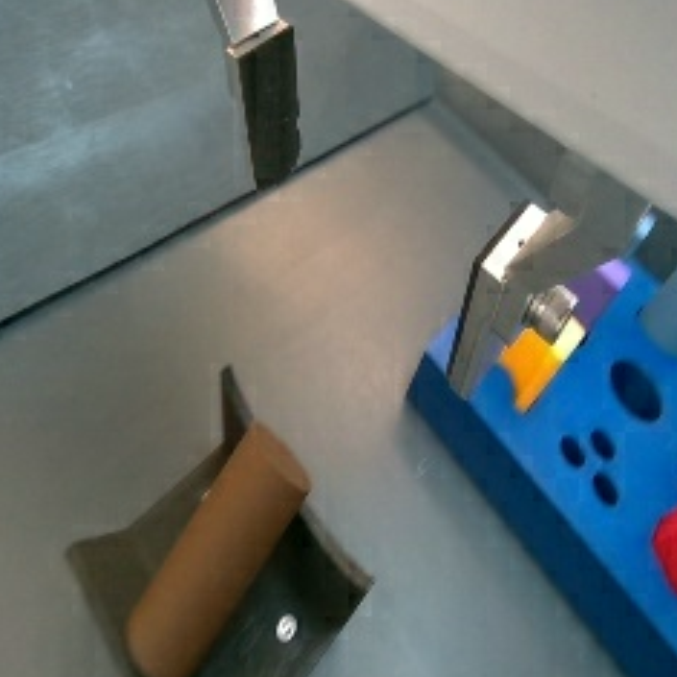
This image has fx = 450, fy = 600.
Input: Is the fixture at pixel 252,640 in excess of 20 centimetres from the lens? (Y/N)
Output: Y
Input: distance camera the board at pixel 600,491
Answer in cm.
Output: 31.2
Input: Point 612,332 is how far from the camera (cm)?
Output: 36.8
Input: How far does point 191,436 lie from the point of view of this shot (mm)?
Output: 314
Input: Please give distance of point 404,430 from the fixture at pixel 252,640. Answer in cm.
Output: 15.6
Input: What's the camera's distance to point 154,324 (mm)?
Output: 349
